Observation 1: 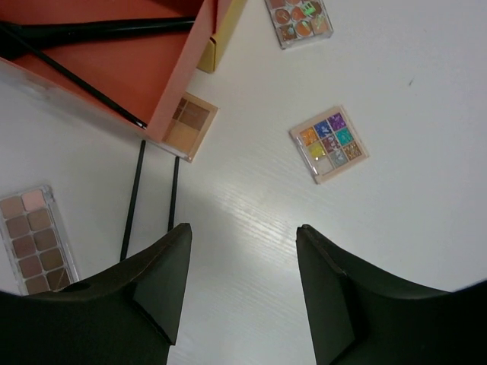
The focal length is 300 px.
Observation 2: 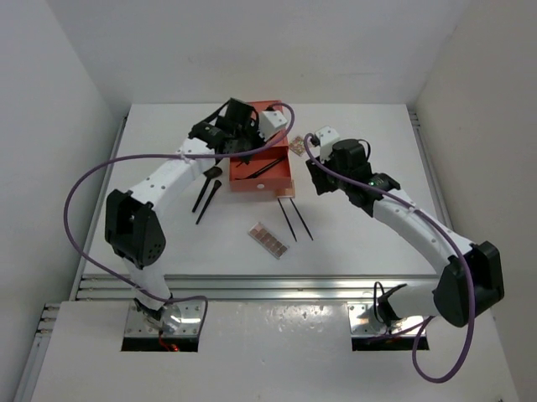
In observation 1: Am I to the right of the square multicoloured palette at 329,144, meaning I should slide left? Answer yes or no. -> no
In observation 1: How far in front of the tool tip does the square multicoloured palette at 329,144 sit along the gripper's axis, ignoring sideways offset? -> 0.183 m
